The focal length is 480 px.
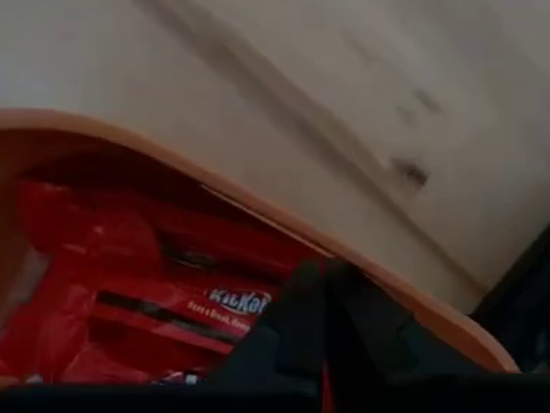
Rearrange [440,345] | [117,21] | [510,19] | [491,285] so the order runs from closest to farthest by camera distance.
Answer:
[440,345]
[117,21]
[510,19]
[491,285]

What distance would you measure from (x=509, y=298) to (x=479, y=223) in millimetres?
31

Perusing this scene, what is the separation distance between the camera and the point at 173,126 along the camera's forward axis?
15.5 cm

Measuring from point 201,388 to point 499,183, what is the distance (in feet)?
0.558

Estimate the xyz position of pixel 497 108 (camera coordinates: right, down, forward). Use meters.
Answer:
(0.081, -0.036, 0.173)

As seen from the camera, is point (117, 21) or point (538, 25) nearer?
point (117, 21)

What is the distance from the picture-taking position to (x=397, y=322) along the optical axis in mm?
72

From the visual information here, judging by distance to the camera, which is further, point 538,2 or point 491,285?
point 491,285

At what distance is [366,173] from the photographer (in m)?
0.169

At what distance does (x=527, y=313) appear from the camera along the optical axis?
17.7 cm

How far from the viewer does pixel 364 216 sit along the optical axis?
0.566ft

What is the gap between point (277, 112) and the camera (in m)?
0.159

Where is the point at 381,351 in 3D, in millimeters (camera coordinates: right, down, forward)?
(14, 20, 65)

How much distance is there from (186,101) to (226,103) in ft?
0.042

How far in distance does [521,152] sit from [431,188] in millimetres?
38

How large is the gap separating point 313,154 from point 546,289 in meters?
0.097

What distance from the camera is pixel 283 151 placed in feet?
0.534

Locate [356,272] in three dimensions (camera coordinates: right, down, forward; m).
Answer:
(0.016, 0.013, 0.094)

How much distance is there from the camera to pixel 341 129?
16.4cm

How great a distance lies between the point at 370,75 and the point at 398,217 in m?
0.052

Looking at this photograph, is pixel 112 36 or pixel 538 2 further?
pixel 538 2

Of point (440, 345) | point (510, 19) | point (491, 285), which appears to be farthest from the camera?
point (491, 285)

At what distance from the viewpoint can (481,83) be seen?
0.169 metres
